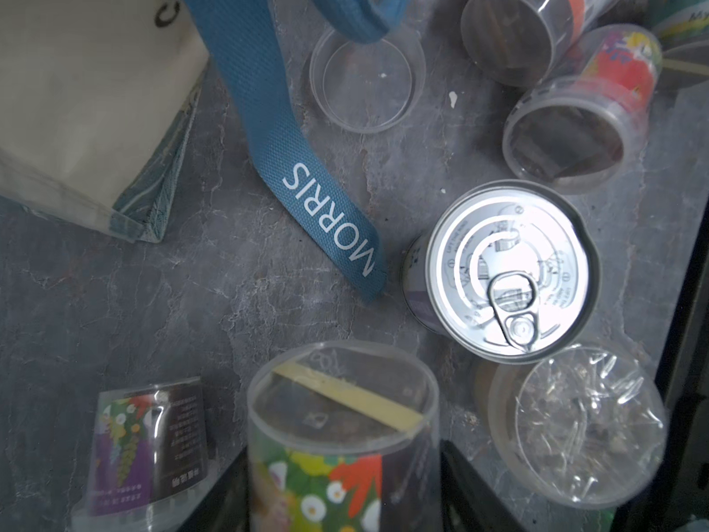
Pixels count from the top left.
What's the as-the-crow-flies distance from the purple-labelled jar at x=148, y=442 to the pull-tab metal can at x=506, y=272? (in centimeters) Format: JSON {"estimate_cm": 21}
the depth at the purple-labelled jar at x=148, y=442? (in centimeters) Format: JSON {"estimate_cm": 16}
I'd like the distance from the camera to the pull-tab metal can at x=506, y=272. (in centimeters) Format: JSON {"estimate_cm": 14}
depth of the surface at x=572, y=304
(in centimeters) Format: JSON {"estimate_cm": 13}
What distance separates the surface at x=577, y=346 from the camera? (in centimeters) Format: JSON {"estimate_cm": 15}
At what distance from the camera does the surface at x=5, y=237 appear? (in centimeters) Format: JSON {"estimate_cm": 22}
